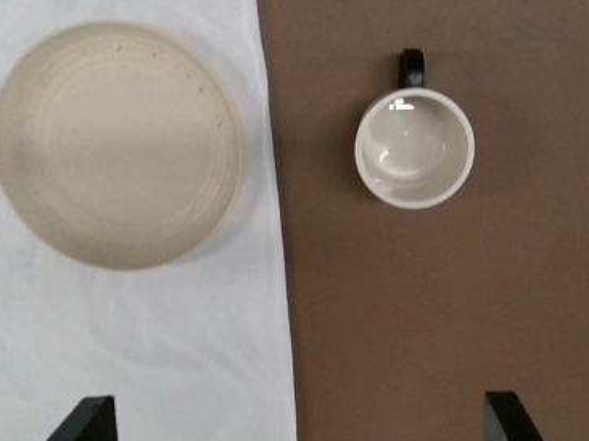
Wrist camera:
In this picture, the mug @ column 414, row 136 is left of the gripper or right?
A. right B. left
A. right

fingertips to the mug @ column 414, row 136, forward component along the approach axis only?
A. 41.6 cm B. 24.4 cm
A. 41.6 cm

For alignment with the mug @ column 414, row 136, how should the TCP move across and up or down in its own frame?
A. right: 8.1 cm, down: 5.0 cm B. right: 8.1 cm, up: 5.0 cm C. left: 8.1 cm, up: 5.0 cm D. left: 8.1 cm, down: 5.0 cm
B. right: 8.1 cm, up: 5.0 cm

